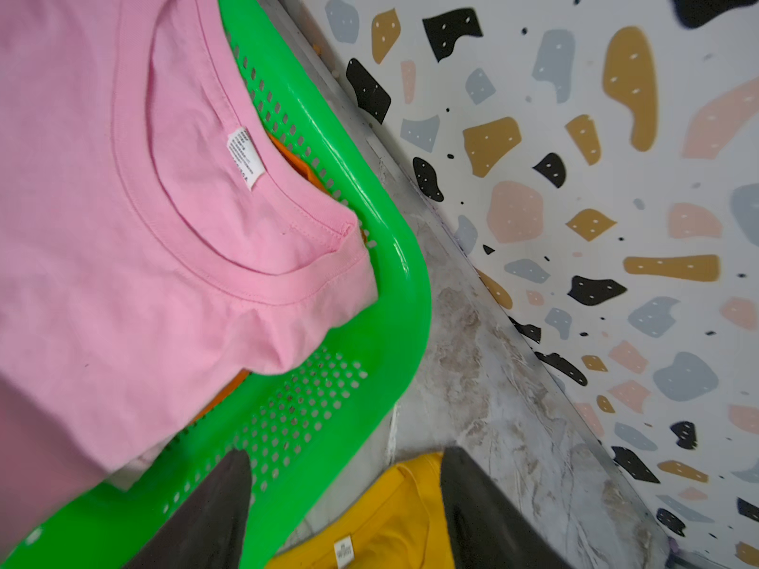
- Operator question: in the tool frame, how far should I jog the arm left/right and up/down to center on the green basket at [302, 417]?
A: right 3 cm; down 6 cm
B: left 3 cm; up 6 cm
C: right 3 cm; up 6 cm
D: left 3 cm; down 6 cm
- D: left 3 cm; down 6 cm
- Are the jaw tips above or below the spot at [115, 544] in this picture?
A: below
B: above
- B: above
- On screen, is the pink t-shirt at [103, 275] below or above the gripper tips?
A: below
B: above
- B: above
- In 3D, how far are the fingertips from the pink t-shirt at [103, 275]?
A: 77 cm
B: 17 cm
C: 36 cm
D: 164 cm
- B: 17 cm
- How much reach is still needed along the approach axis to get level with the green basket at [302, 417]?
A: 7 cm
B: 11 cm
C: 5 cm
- A: 7 cm
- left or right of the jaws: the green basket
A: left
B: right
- A: left
